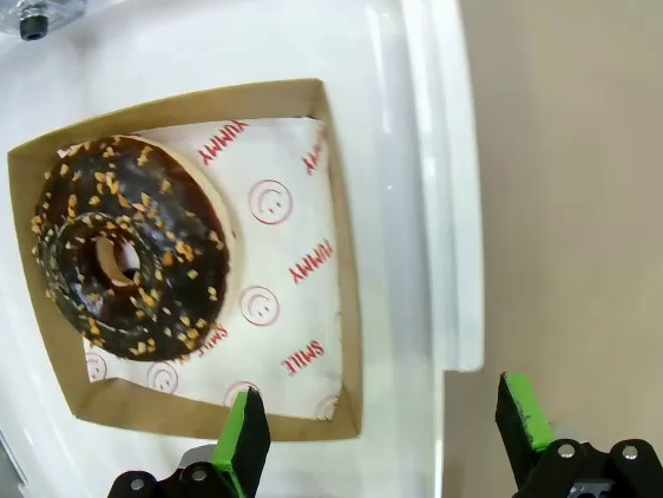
What depth does the camera see the point at (x=270, y=139) at?
Roughly 6.4 inches.
Which object lies further away from the lens, the point at (x=33, y=487) or the point at (x=310, y=213)?
The point at (x=33, y=487) is deeper.
What depth would a depth sensor at the camera report for the point at (x=181, y=151)?
Close to 6.6 inches.
Quick one: depth of the point at (x=381, y=308)?
Looks like 6.9 inches.
How far off is the point at (x=645, y=325) from whoever took this picture?
Its depth is about 6.7 inches.
